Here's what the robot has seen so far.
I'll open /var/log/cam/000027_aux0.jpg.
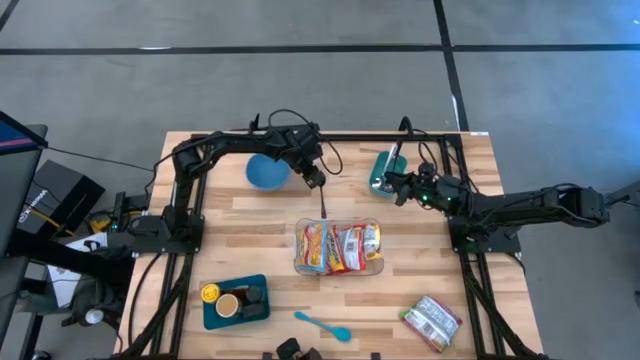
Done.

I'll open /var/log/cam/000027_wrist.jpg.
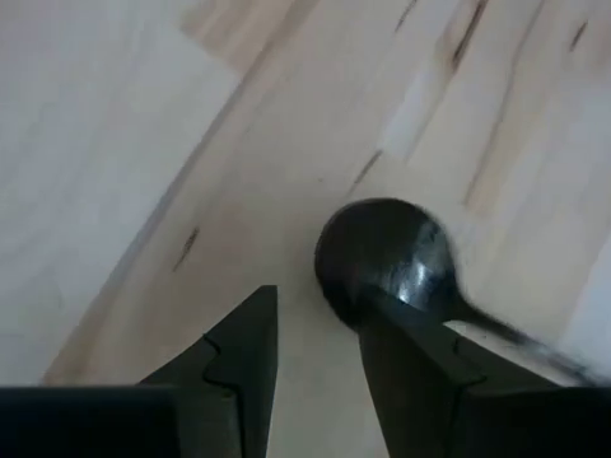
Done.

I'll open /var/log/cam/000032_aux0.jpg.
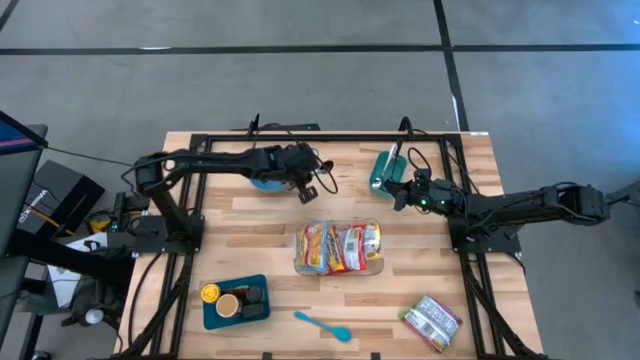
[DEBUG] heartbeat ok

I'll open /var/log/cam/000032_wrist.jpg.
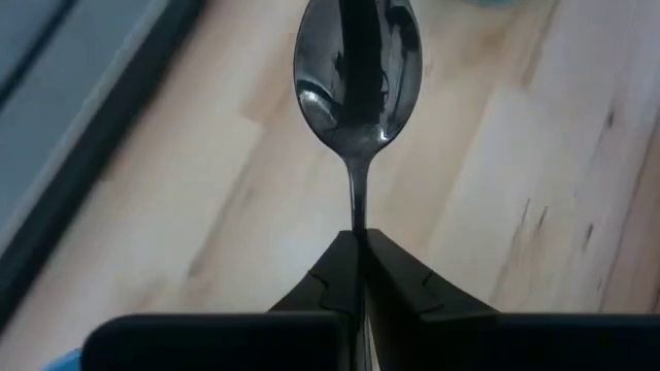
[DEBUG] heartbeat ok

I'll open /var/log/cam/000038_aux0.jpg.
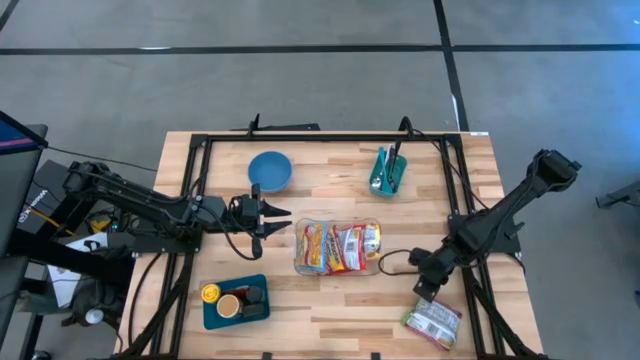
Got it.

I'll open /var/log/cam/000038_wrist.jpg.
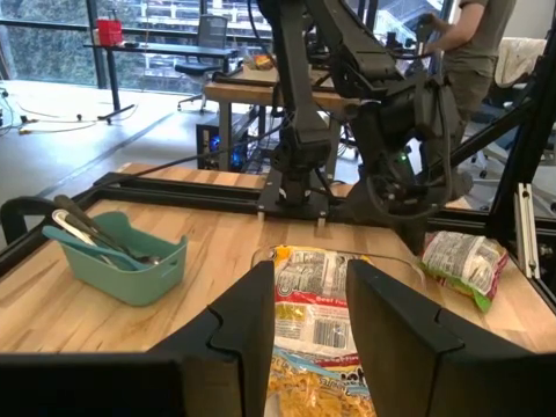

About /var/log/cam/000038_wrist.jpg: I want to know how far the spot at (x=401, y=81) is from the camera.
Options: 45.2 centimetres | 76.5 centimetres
45.2 centimetres
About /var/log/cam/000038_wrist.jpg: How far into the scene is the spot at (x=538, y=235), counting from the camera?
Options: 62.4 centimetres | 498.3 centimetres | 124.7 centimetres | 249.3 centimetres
62.4 centimetres
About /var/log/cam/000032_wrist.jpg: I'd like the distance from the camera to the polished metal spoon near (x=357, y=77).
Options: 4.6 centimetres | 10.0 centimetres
10.0 centimetres
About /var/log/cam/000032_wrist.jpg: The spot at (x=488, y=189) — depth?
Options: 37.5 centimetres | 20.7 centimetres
20.7 centimetres
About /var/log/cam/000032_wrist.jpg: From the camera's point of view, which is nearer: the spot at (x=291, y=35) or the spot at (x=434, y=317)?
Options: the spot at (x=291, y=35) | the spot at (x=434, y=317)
the spot at (x=434, y=317)
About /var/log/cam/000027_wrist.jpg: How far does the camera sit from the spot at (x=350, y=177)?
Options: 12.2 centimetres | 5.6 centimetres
12.2 centimetres
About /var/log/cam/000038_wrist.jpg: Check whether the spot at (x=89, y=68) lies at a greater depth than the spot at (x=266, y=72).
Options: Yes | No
Yes
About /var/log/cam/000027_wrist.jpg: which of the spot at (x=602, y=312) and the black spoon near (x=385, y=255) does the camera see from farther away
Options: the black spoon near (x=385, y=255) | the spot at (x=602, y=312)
the spot at (x=602, y=312)
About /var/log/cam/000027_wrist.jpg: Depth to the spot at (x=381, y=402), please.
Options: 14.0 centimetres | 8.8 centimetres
8.8 centimetres
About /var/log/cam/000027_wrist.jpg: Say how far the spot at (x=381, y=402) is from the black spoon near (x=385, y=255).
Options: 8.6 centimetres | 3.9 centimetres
3.9 centimetres
